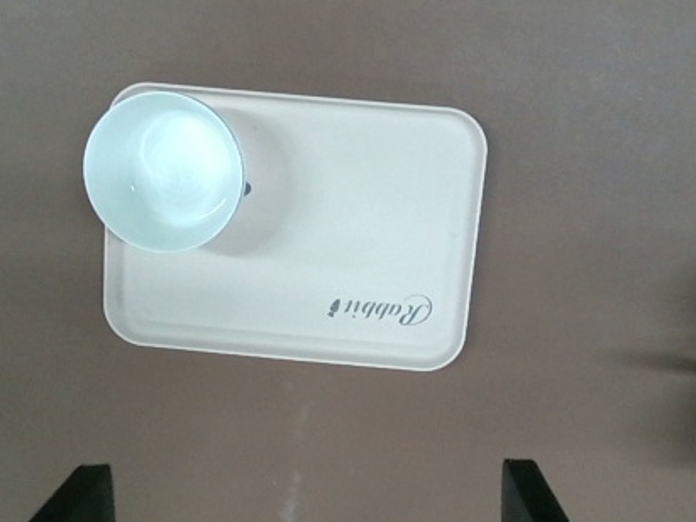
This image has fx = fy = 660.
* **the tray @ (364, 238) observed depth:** 546 mm.
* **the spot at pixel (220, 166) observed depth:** 516 mm.
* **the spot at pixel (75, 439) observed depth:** 596 mm.
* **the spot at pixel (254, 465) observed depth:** 595 mm.
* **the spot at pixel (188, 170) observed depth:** 523 mm.
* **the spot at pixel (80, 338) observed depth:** 575 mm.
